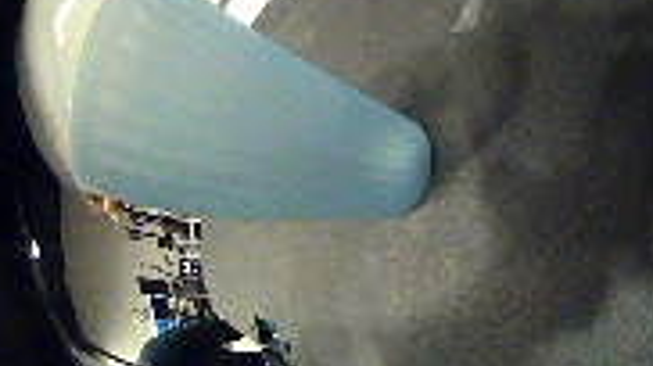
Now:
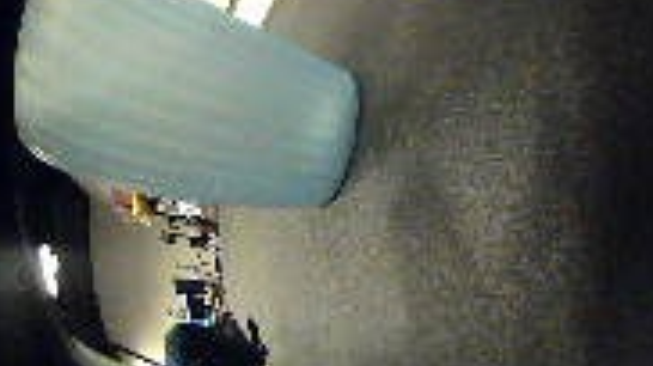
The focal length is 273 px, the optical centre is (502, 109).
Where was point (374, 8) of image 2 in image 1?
[428, 71]
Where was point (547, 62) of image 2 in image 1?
[567, 138]
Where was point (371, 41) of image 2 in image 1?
[430, 98]
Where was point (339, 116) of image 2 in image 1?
[421, 156]
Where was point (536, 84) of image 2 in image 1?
[562, 148]
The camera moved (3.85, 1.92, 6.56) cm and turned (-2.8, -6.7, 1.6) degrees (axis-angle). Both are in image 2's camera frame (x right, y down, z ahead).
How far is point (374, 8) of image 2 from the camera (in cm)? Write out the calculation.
Match in image 1: (428, 71)
Lens distortion: too large to triangulate
Depth ≈ 13.9 cm
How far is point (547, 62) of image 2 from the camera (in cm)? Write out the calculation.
Match in image 1: (567, 138)
Lens distortion: small
With the camera's turn undone = (567, 138) rotated by (2.8, 6.7, -1.6) degrees = (602, 123)
Shift in y = 123 - 62 = 61 px
Pixels from centre = 123 - 109 = 14 px
Depth = (focal length × move down - pixels from centre × move ahead) / shift = (273 × 1.92 - 14 × 6.56) / 61 = (524.16 - 91.84) / 61 = 432.32 / 61 = 7.1 cm
